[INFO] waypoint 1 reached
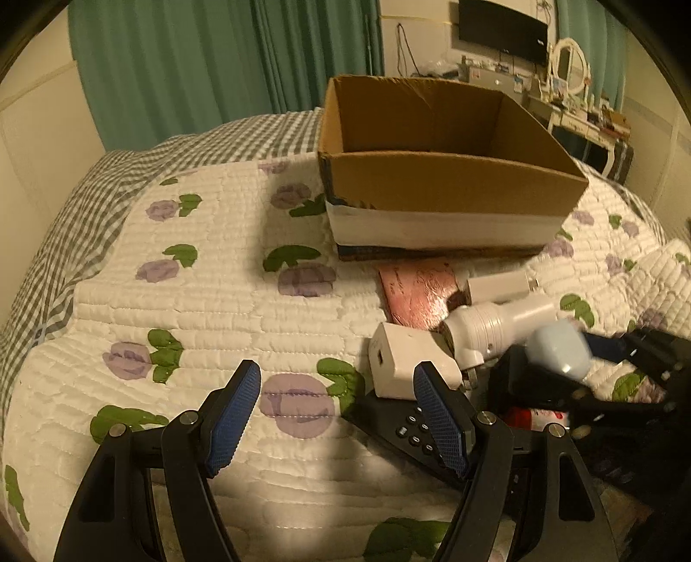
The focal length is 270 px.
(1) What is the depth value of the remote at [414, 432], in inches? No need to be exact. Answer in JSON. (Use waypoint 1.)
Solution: {"estimate_in": 5}
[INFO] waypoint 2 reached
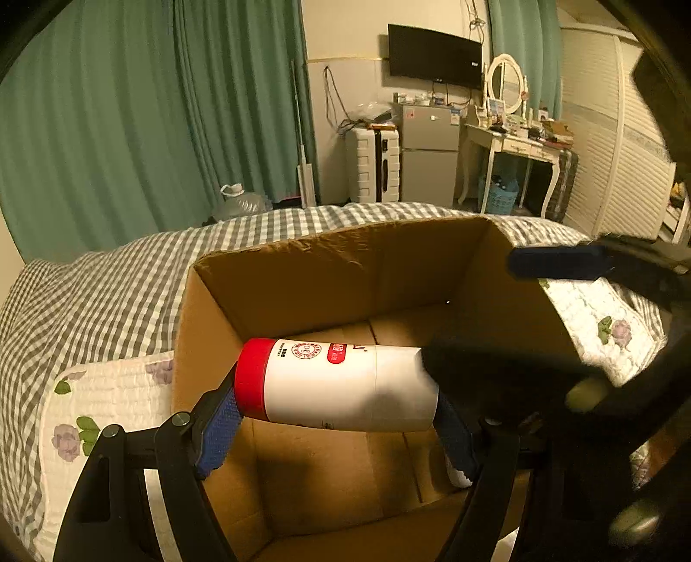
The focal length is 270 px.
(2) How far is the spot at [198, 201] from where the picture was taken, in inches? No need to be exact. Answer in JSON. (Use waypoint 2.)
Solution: {"estimate_in": 68}
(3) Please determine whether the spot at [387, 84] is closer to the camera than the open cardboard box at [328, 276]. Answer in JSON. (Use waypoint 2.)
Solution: {"estimate": false}
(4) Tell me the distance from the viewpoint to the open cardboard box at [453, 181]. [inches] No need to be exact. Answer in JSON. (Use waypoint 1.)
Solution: {"estimate_in": 6}
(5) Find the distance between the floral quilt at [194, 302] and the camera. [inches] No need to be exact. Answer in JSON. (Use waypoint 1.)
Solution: {"estimate_in": 8}
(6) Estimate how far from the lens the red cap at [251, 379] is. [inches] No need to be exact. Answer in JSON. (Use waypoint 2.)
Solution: {"estimate_in": 4}
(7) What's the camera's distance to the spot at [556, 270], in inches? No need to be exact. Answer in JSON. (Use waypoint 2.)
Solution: {"estimate_in": 4}
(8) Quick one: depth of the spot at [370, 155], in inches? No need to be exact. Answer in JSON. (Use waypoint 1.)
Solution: {"estimate_in": 5}
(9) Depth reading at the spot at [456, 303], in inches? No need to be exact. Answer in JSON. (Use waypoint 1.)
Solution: {"estimate_in": 8}
